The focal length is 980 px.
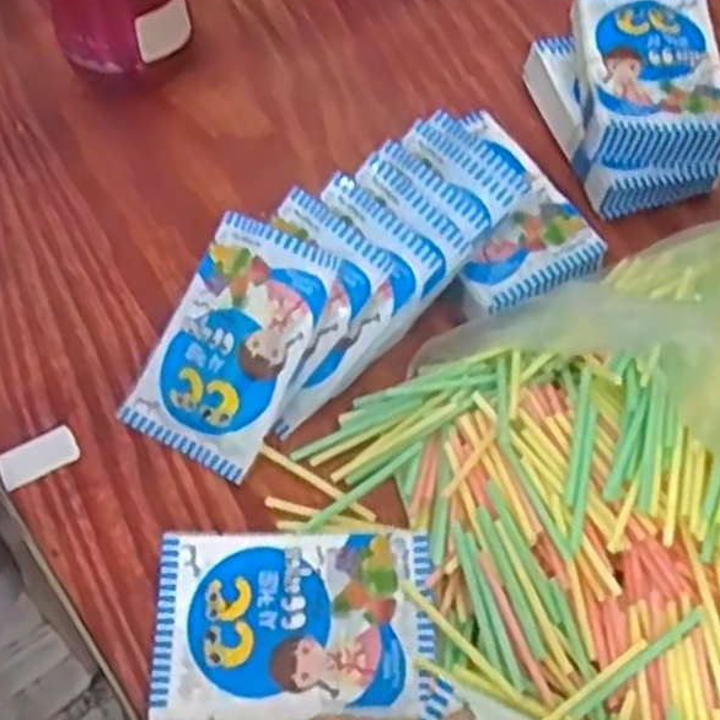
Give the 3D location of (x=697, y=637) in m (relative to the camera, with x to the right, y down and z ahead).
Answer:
(0.124, 0.102, 0.354)

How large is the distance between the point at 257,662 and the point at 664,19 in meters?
0.375

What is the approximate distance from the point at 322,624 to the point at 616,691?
111mm

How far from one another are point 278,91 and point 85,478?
23.8 cm

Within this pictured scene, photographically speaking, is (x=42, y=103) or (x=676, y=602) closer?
(x=676, y=602)

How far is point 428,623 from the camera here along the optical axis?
374 millimetres

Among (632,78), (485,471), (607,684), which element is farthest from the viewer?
(632,78)

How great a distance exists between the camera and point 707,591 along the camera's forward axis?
14.22 inches

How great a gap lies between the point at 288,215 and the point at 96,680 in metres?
0.698

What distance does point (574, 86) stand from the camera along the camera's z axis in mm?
506

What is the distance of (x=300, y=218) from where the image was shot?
1.423ft

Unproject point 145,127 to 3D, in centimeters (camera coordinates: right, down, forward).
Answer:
(-11.1, -12.1, 51.6)

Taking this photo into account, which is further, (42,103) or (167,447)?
(42,103)

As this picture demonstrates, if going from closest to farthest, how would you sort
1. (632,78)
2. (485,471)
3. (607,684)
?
(607,684), (485,471), (632,78)

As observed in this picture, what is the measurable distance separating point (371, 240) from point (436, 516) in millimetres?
123

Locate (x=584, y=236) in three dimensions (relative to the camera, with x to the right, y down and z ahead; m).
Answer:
(0.106, -0.058, 0.459)

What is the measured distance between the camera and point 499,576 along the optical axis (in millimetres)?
374

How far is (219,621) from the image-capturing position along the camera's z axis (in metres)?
0.376

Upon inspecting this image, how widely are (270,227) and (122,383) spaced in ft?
0.312

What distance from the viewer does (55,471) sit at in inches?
16.54

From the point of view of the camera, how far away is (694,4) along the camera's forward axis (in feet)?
1.676

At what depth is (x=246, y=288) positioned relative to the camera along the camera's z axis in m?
0.424
